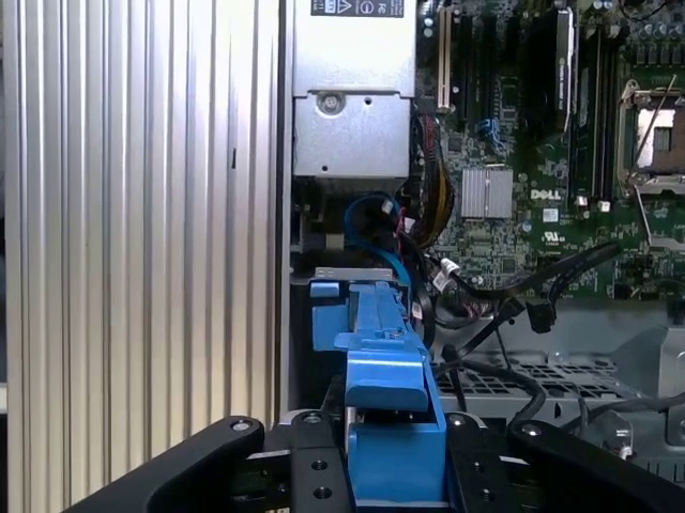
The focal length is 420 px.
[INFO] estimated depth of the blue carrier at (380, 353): 12.1 centimeters
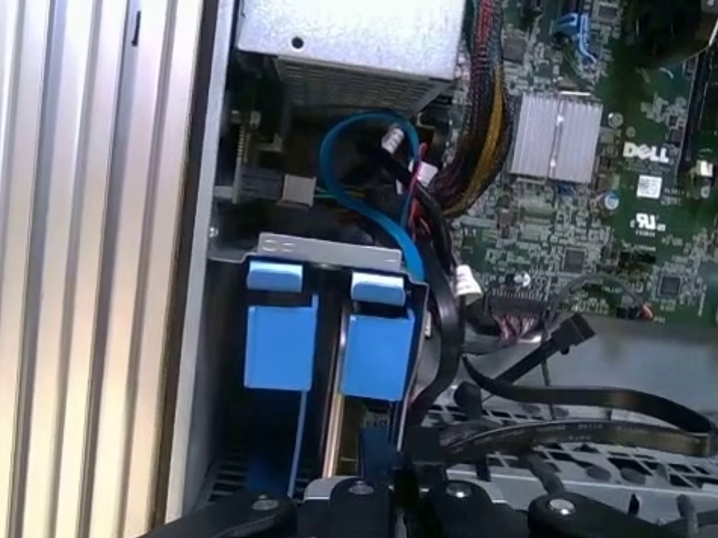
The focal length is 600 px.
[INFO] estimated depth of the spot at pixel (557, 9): 31.1 centimeters
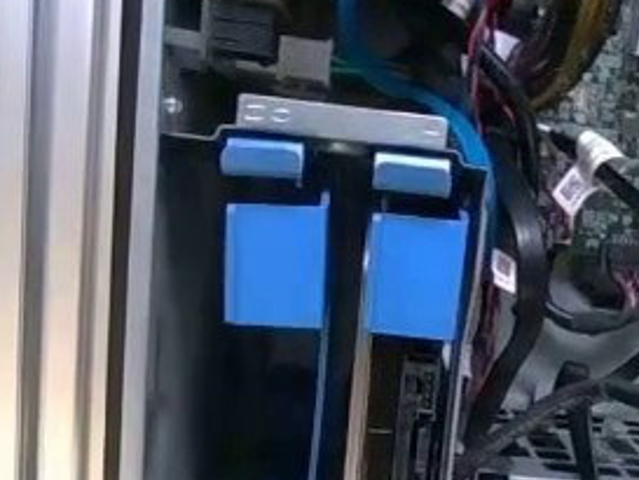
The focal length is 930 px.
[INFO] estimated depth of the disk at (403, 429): 20.8 centimeters
